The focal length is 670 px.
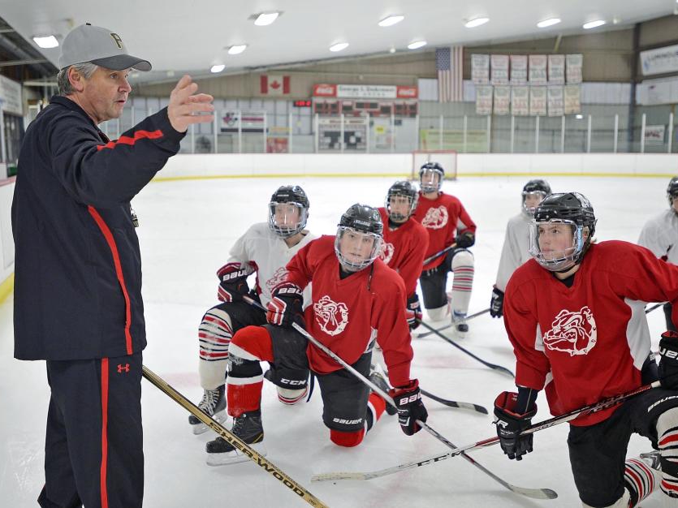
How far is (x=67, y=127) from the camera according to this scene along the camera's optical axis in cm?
134

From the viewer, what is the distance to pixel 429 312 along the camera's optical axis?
14.8ft

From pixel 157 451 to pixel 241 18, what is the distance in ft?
29.3

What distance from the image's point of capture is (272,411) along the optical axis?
9.35ft

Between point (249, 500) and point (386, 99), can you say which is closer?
point (249, 500)

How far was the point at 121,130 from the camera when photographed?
52.2ft

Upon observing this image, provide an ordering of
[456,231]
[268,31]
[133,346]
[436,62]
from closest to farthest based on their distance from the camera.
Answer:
[133,346] < [456,231] < [268,31] < [436,62]

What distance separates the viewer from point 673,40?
1978 cm

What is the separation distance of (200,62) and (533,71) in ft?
35.8

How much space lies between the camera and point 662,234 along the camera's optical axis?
3677 mm

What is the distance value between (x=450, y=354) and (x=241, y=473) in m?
1.69

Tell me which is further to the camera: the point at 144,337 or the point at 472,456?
the point at 472,456

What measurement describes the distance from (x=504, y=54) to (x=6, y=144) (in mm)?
14714

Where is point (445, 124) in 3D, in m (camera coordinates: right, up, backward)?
(3.00, 3.66, -18.82)

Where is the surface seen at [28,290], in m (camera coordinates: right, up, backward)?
(-0.67, -0.08, -1.44)

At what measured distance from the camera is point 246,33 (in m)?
12.0

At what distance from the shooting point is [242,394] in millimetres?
2446

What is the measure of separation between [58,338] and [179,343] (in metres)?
2.43

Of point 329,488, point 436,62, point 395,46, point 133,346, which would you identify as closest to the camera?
point 133,346

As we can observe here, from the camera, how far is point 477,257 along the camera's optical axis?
252 inches

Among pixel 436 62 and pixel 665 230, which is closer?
pixel 665 230

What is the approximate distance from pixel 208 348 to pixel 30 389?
40.9 inches

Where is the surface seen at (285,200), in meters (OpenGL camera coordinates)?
(-0.23, 0.23, -2.83)
